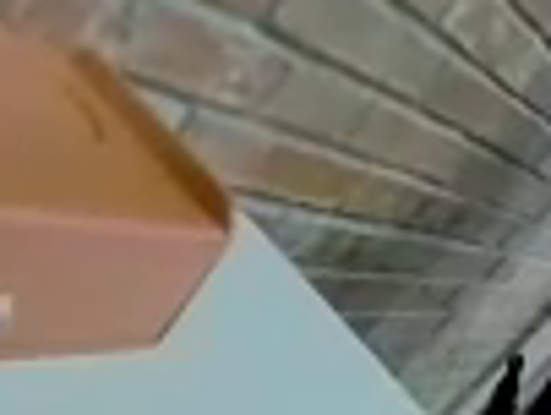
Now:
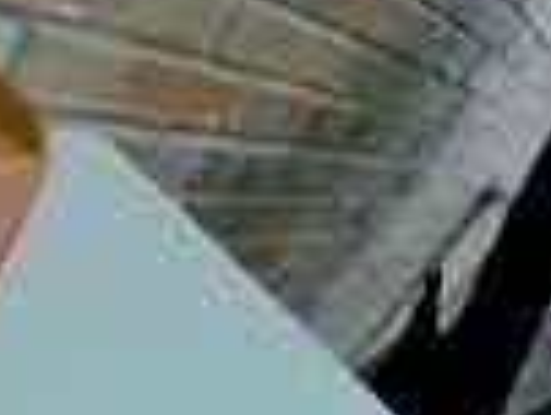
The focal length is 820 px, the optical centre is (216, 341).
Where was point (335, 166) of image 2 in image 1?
[434, 250]
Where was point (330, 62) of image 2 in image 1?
[441, 156]
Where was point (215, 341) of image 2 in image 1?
[338, 400]
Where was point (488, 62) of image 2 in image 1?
out of view
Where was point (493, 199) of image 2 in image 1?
out of view
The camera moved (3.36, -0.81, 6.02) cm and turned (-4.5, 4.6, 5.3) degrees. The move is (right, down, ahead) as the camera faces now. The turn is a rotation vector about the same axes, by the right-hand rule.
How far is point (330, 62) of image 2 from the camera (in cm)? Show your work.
Match in image 1: (441, 156)
Lens distortion: too large to triangulate
Estimated depth ≈ 70.0 cm
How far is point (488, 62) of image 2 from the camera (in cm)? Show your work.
Match in image 1: out of view, so can't triangulate
Estimated depth ≈ 99.4 cm
